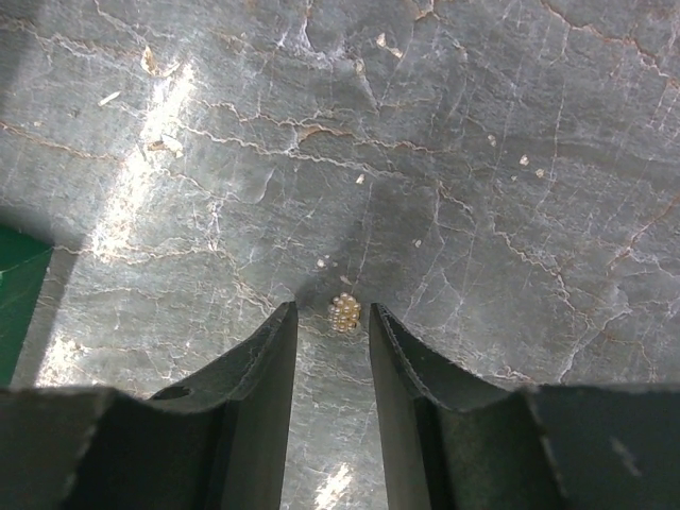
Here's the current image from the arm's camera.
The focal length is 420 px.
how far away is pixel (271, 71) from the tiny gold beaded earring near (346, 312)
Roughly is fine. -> 9 cm.
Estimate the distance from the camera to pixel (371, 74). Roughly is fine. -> 13 cm.
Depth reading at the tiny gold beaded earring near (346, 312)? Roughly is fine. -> 16 cm.
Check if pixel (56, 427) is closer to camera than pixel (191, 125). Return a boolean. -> True
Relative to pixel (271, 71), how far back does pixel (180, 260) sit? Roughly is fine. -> 2 cm.
